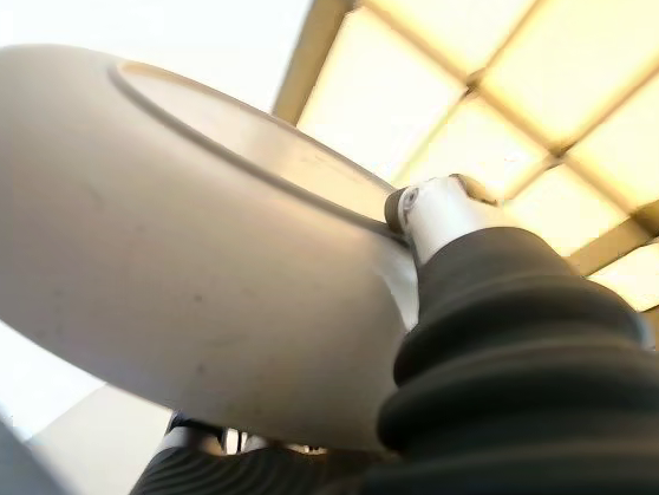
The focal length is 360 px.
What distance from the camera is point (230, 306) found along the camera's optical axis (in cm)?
7.3

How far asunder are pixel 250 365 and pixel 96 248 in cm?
3.9

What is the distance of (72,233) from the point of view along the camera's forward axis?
6.9 cm

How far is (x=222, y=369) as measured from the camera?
7.3 centimetres

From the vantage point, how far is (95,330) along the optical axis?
69 mm

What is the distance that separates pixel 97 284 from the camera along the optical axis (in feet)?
0.226

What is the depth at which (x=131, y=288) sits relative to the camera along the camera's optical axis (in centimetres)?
7.0

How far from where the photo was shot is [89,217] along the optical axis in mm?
70

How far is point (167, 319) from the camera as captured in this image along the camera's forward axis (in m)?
0.071

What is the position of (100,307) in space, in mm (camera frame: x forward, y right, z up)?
(69, -45, -12)

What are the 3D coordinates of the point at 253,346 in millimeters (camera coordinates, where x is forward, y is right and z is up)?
(74, -16, -21)

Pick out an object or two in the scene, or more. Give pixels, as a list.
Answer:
- cream plate (163, 234)
